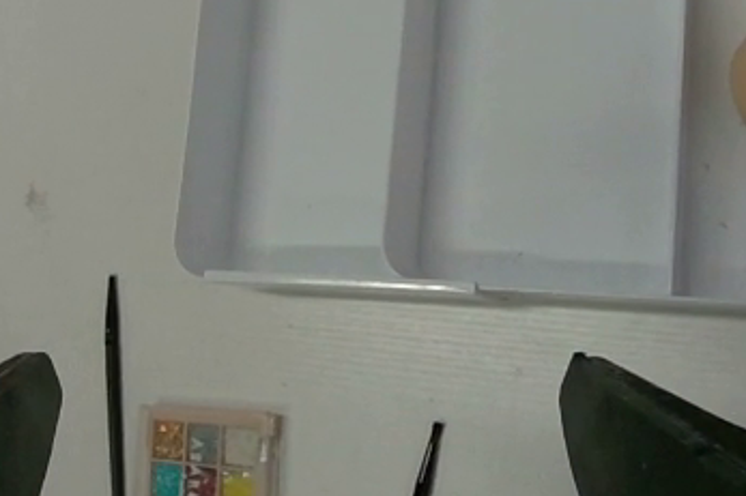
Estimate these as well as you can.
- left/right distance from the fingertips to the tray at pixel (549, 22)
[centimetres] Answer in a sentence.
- In the left-right direction, the tray at pixel (549, 22) is displaced from the claw by 9.7 cm right.
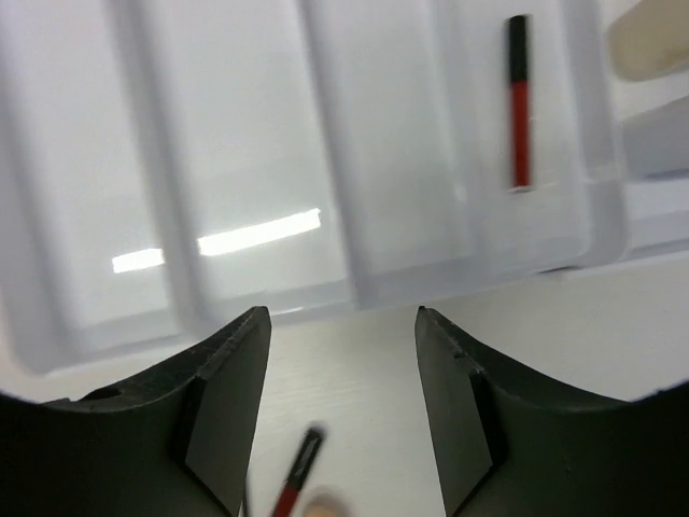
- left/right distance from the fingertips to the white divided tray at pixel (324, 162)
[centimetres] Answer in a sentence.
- In the left-right direction, the white divided tray at pixel (324, 162) is displaced from the claw by 1.1 cm left.
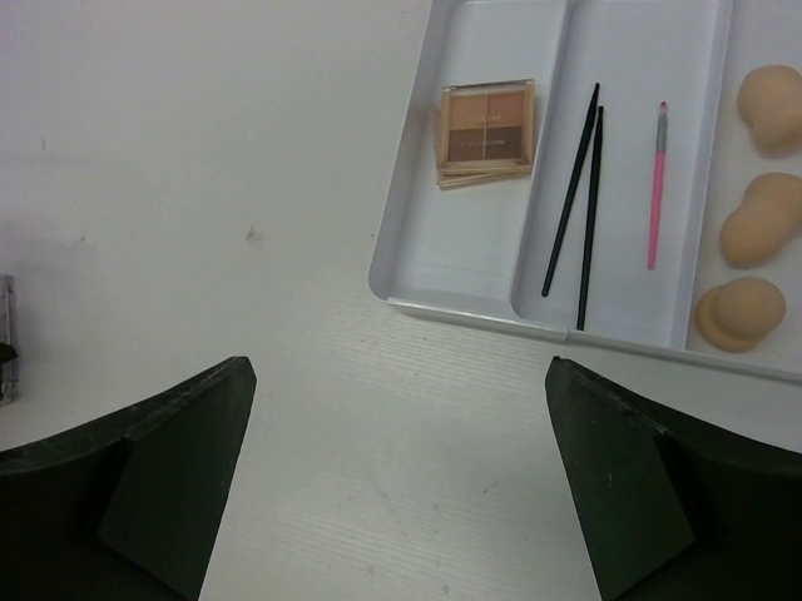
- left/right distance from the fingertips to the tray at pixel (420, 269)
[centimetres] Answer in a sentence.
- In the left-right direction, the tray at pixel (420, 269) is displaced from the claw by 1.6 cm right.
